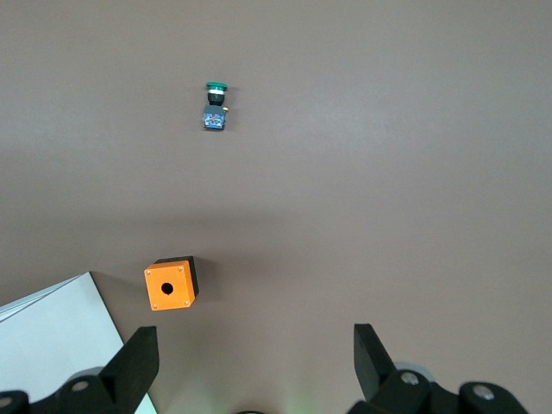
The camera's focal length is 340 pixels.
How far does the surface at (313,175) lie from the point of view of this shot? 0.618 m
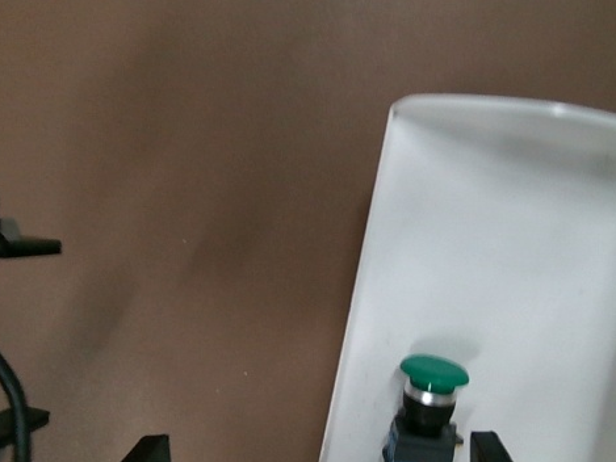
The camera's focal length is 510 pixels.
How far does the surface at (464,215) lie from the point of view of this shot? 0.293 m
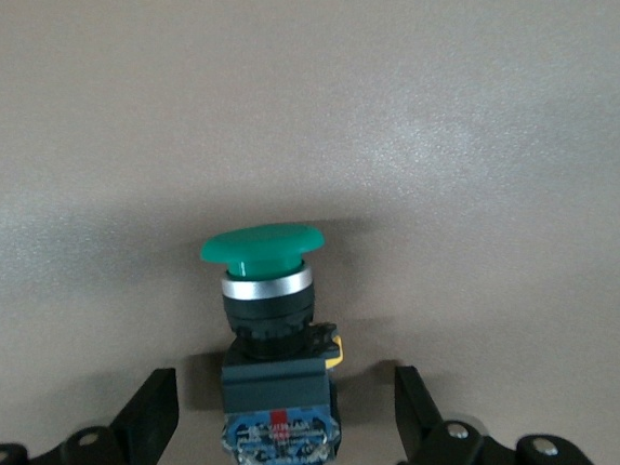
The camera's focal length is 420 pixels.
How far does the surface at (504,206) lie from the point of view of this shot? 0.150 m
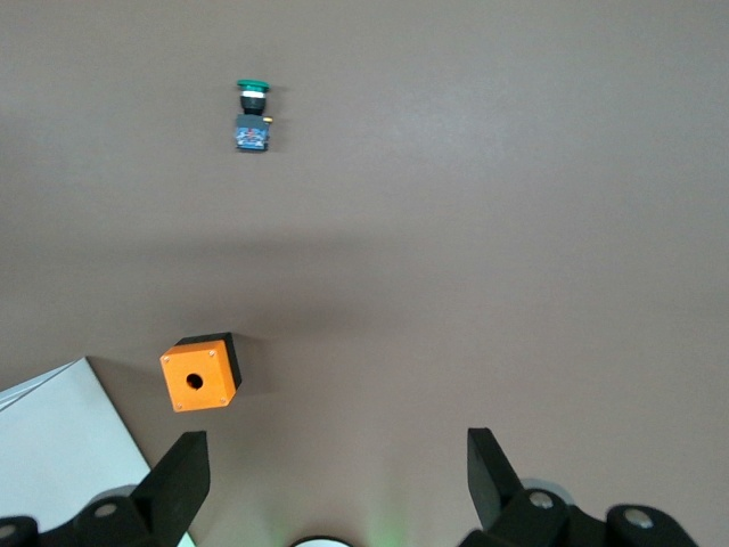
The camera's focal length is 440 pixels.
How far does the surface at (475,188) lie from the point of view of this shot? 0.555 m
